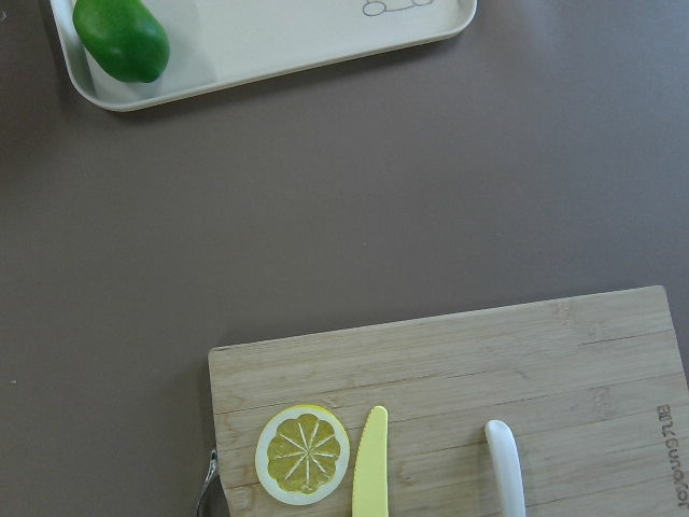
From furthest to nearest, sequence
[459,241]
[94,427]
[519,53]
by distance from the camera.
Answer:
[519,53], [459,241], [94,427]

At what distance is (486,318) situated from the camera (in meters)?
0.35

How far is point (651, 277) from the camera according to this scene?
38.7 cm

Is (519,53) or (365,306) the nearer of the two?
(365,306)

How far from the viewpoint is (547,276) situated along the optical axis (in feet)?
1.24

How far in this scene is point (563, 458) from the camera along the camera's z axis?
0.34 m

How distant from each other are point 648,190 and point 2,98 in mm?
487

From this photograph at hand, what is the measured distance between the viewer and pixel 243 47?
37.2cm

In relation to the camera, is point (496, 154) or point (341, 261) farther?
point (496, 154)

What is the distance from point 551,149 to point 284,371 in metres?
0.27

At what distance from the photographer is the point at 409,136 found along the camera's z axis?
38.2 cm

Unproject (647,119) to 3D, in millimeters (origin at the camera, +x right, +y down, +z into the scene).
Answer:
(250, -118, 412)

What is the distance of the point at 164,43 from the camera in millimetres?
332

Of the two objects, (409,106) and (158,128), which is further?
(409,106)

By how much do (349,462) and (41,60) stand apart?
34.8 centimetres

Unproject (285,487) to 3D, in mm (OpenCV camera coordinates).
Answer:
(-36, 138, 305)

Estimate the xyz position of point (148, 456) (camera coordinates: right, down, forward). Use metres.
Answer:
(-0.124, 0.122, 0.314)

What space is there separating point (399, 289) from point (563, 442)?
15.2 centimetres

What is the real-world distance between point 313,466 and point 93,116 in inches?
11.03

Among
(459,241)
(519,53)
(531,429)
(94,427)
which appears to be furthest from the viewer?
(519,53)

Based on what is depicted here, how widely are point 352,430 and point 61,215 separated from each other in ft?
0.78

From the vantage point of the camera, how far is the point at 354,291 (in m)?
0.35

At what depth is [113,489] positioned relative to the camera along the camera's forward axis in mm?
308
